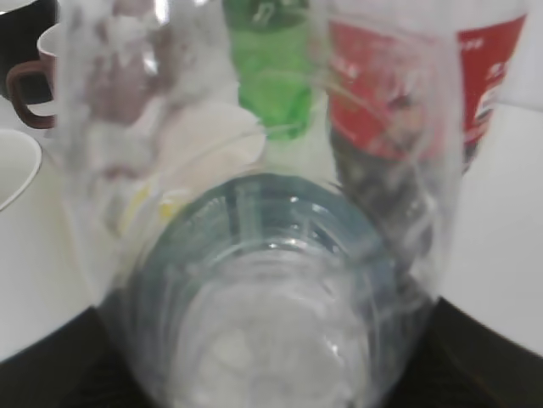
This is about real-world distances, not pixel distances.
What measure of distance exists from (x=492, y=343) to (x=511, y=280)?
14.4cm

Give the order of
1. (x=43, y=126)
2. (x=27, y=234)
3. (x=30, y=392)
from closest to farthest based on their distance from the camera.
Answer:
(x=30, y=392), (x=27, y=234), (x=43, y=126)

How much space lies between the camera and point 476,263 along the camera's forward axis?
0.672ft

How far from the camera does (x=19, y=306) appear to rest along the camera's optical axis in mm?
211

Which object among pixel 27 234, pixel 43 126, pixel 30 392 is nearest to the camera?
pixel 30 392

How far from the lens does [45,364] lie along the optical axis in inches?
2.58

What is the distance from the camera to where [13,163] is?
240 mm

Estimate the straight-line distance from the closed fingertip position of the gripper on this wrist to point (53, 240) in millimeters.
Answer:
147

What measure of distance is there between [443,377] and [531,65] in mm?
323

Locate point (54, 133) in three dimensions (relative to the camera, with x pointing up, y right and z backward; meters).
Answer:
(0.049, -0.194, -0.373)

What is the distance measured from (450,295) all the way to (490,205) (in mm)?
66

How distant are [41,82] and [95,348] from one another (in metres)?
0.402

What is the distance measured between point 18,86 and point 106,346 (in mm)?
349

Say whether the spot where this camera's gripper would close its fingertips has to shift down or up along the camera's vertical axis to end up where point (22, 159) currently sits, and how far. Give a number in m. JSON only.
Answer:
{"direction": "up", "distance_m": 0.042}

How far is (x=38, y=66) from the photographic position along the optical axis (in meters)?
0.340

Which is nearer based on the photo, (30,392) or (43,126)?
(30,392)

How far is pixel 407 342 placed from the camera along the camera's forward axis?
0.078 meters

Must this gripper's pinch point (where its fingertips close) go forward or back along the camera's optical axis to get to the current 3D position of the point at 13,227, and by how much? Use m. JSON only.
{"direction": "forward", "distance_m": 0.076}

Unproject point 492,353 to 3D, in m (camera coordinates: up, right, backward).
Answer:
(-0.027, 0.036, -0.069)

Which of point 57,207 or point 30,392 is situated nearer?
point 30,392

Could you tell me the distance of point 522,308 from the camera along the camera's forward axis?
18.4 centimetres

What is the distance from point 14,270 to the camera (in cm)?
20.3

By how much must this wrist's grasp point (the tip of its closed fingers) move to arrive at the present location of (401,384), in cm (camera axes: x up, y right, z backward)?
(-1.2, 2.6, 4.1)

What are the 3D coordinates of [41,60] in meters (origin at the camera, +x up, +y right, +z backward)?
(0.102, -0.185, -0.335)

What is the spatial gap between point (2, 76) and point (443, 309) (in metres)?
0.456

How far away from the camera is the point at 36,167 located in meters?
0.210

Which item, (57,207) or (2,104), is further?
(2,104)
